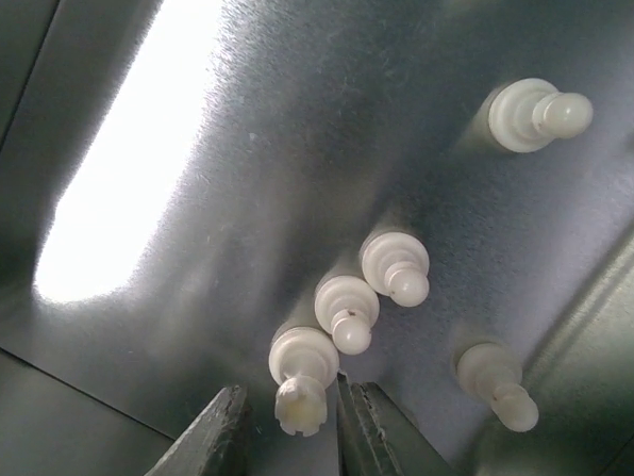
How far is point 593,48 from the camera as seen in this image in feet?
0.345

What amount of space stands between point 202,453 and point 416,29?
9.6 cm

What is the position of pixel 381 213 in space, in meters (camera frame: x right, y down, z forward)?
(0.016, -0.006, 0.113)

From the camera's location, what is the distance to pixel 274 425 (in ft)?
0.412

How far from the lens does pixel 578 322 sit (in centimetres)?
11.9

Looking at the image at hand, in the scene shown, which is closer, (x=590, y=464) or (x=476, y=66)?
(x=476, y=66)

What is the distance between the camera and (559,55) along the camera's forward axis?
0.105 meters

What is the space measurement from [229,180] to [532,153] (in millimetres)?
73

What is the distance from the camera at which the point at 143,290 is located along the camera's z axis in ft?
0.385

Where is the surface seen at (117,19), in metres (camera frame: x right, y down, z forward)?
(-0.046, -0.050, 0.104)

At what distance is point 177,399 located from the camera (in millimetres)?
124

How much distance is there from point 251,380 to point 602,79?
0.368 ft

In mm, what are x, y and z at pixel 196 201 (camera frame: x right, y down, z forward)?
(-30, -9, 113)

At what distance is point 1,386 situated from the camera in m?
0.111

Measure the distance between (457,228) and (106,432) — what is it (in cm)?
10.5

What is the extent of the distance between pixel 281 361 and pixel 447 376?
0.045 m

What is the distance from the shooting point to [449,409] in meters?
0.124

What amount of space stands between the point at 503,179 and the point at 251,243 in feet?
0.207

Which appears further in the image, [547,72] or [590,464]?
[590,464]

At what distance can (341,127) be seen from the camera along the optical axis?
0.357 ft
